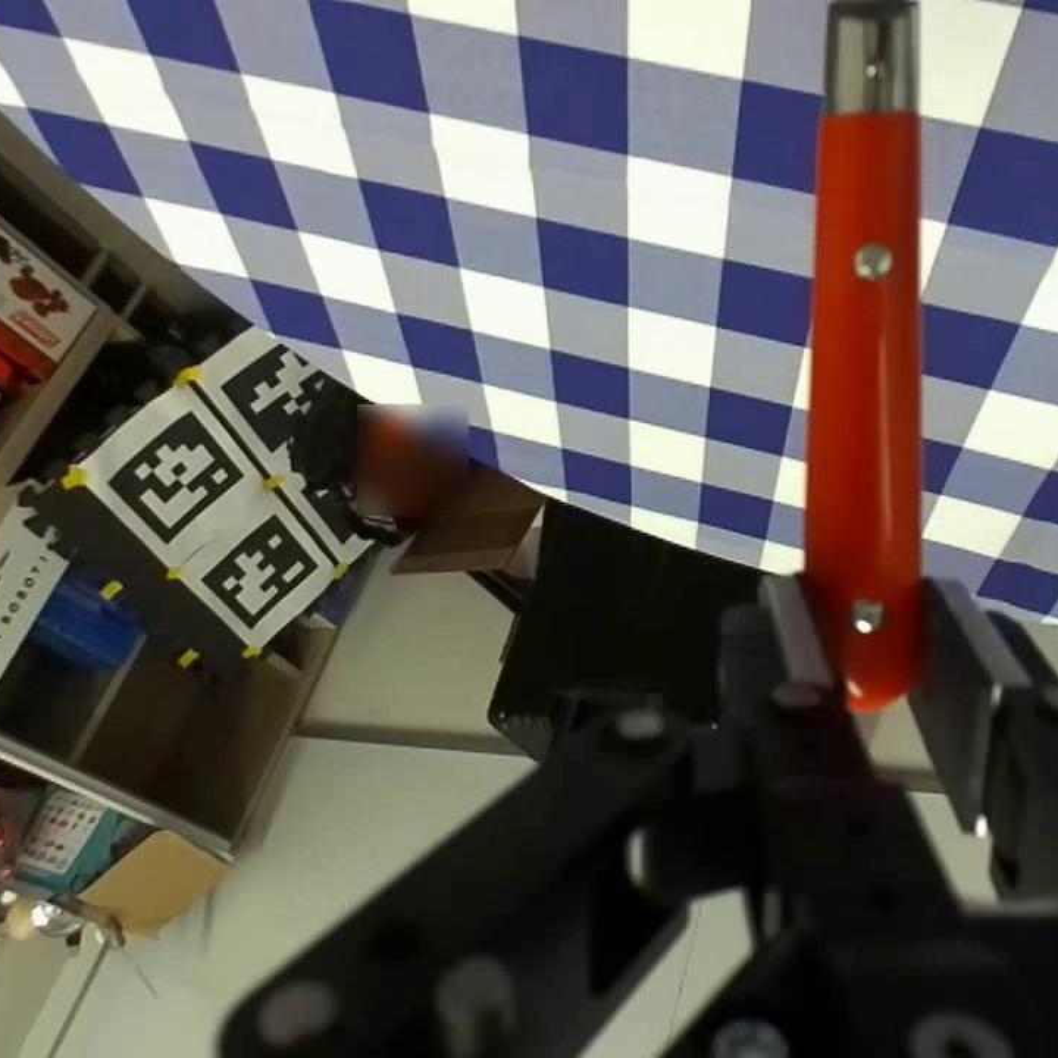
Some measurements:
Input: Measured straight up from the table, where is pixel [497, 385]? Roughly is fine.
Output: about 0cm
